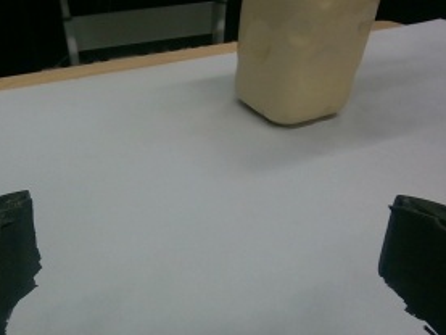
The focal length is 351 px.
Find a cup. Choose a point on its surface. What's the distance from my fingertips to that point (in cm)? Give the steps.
Where the fingertips would meet: at (205, 216), depth ~ 11.4 cm
Cup: at (301, 57), depth ~ 25.5 cm
Forward = object depth - fingertip depth = 25.5 - 11.4 = 14.1 cm
Right of the fingertips ~ 8.3 cm
Down from the fingertips ~ -10.8 cm
Straight-line distance = sqrt(forward**2 + right**2 + down**2) = sqrt(14.1**2 + 8.3**2 + (-10.8)**2) = 19.6 cm
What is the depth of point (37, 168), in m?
0.258
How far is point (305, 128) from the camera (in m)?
0.299
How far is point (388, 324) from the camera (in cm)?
16.0
